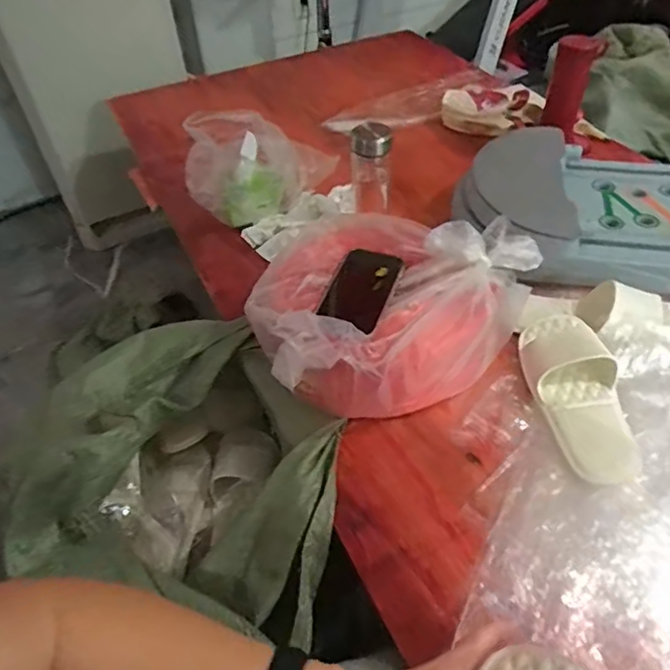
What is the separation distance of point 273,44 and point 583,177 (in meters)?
1.382

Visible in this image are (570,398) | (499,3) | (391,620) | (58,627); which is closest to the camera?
(58,627)

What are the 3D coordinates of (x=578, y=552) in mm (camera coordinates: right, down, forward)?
(250, 223, 567)

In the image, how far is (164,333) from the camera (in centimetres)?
81.8

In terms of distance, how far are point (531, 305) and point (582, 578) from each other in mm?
358

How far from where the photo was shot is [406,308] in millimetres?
677

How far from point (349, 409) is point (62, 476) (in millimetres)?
343

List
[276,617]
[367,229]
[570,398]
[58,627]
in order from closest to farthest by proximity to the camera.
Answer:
[58,627]
[276,617]
[570,398]
[367,229]

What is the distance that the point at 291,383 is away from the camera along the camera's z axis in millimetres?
640

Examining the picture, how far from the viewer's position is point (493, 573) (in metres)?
0.564

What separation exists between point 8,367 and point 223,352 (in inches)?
35.18

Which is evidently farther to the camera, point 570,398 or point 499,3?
point 499,3

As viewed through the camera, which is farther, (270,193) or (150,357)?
(270,193)

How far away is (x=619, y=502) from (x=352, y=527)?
292 millimetres

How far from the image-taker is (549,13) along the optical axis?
2.104 m

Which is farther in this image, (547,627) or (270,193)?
(270,193)

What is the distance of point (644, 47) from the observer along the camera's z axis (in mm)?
1513

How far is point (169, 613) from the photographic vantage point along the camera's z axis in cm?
40.7

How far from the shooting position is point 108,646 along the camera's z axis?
38.3cm

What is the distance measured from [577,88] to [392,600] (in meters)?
0.952

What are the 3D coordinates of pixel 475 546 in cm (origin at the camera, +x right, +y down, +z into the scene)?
(14.9, 22.5, 58.9)

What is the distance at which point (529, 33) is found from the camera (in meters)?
2.149

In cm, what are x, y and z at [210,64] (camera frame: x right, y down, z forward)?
(-41.7, -90.8, 185.6)
